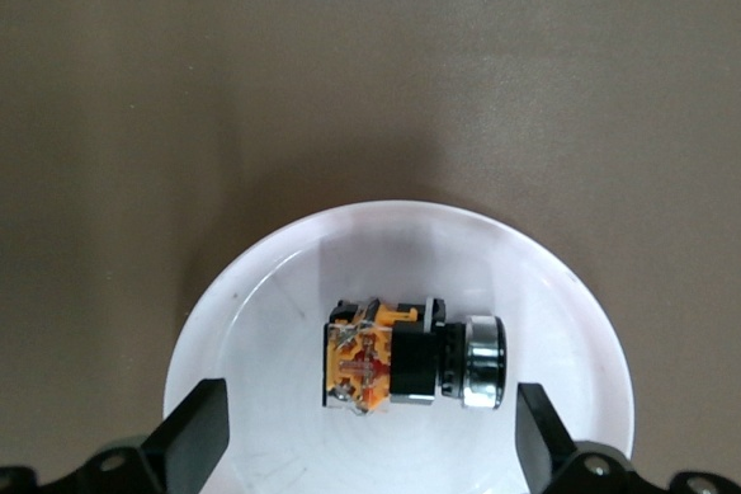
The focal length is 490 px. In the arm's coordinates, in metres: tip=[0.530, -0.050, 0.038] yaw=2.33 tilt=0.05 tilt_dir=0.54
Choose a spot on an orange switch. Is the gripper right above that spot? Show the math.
Orange switch: pixel (409, 353)
Spot straight below the gripper: (379, 375)
Gap right in the image ≈ 0.011 m
Gap up in the image ≈ 0.009 m
Image right, in the arm's axes = (cos(yaw), sin(yaw)) = (cos(2.33), sin(2.33)) = (-0.688, 0.725)
Image up, in the arm's axes = (-sin(yaw), cos(yaw)) = (-0.725, -0.688)
Move = gap right × image right + gap up × image up = 0.011 × (-0.688, 0.725) + 0.009 × (-0.725, -0.688) = (-0.014, 0.002) m
Target = tip + move = (0.530, -0.050) + (-0.014, 0.002) = (0.516, -0.048) m
Distance to move = √((-0.014)² + 0.002²) = 0.014 m
Lined up (within 0.02 m)? 0.014 < 0.02, so yes
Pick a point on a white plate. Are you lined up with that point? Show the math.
White plate: pixel (558, 290)
Spot straight below the gripper: (379, 375)
Gap right in the image ≈ 0.069 m
Gap up in the image ≈ 0.026 m
Image right, in the arm's axes = (cos(yaw), sin(yaw)) = (cos(2.33), sin(2.33)) = (-0.688, 0.725)
Image up, in the arm's axes = (-sin(yaw), cos(yaw)) = (-0.725, -0.688)
Move = gap right × image right + gap up × image up = 0.069 × (-0.688, 0.725) + 0.026 × (-0.725, -0.688) = (-0.066, 0.032) m
Target = tip + move = (0.530, -0.050) + (-0.066, 0.032) = (0.464, -0.018) m
Distance to move = √((-0.066)² + 0.032²) = 0.073 m
Lined up (within 0.02 m)? 0.073 ≥ 0.02, so no
